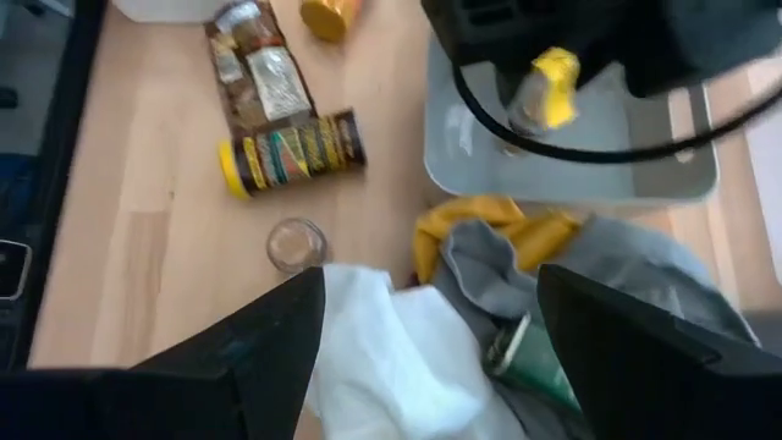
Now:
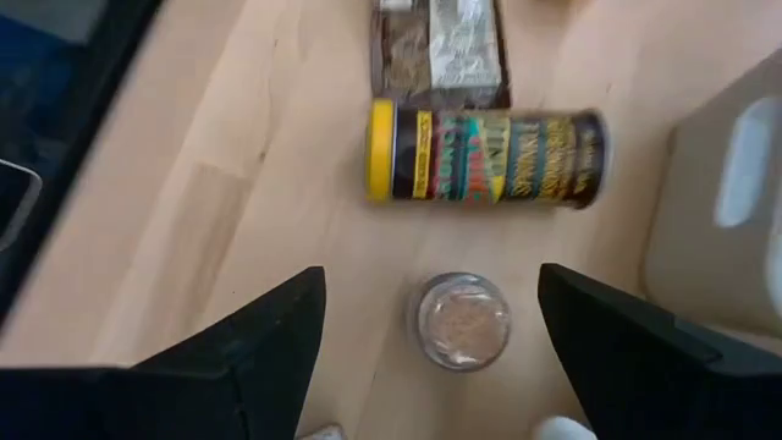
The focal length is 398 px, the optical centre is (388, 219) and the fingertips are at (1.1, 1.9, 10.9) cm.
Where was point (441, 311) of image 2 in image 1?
[278, 244]
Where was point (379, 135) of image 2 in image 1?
[226, 159]
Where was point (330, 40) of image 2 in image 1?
[197, 110]
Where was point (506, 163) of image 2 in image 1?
[303, 153]
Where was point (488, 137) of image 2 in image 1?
[287, 142]
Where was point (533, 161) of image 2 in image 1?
[316, 147]
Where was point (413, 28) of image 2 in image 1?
[246, 88]
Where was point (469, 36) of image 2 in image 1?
[282, 82]
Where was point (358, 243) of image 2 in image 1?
[244, 229]
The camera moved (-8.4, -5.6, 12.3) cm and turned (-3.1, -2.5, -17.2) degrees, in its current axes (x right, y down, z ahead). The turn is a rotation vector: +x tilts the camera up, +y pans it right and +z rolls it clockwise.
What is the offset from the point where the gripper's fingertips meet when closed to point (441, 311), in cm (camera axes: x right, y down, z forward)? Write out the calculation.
Same point in image 1: (278, 244)
Lens distortion: small
With the camera's turn undone = (278, 244) rotated by (3.1, 2.5, 17.2) degrees = (297, 192)
Disparity in x = 297 − 441 = -144 px
Pixels from centre = 297 − 388 = -91 px
Depth = (focal length × move right − pixels from centre × move ahead) / disparity = (398 × (-8.4) − (-91) × 12.3) / (-144) = (-3343.2 − (-1119.3)) / (-144) = -2223.9 / (-144) = 15.4 cm
Right of the camera = (x − centre x) × depth / focal length = (441 − 388) × 15.4 / 398 = 2.1 cm
Down from the camera = (y − centre y) × depth / focal length = (311 − 219) × 15.4 / 398 = 3.6 cm
Offset = (right, down, depth) − fingertips = (2.1, 3.6, 15.4) − (1.1, 1.9, 10.9) = (1.0, 1.7, 4.5) cm
Would the fingertips close on that exact spot? no
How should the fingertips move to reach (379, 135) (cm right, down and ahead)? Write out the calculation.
Same point in image 1: (226, 159)
Lens distortion: small
With the camera's turn undone = (226, 159) rotated by (3.1, 2.5, 17.2) degrees = (272, 95)
Disparity in x = 272 − 379 = -107 px
Pixels from centre = 272 − 388 = -116 px
Depth = (focal length × move right − pixels from centre × move ahead) / disparity = (398 × (-8.4) − (-116) × 12.3) / (-107) = (-3343.2 − (-1426.8)) / (-107) = -1916.4 / (-107) = 17.9 cm
Right of the camera = (x − centre x) × depth / focal length = (379 − 388) × 17.9 / 398 = -0.4 cm
Down from the camera = (y − centre y) × depth / focal length = (135 − 219) × 17.9 / 398 = -3.8 cm
Offset = (right, down, depth) − fingertips = (-0.4, -3.8, 17.9) − (1.1, 1.9, 10.9) = (-1.5, -5.7, 7.0) cm
Would the fingertips close on that exact spot? no
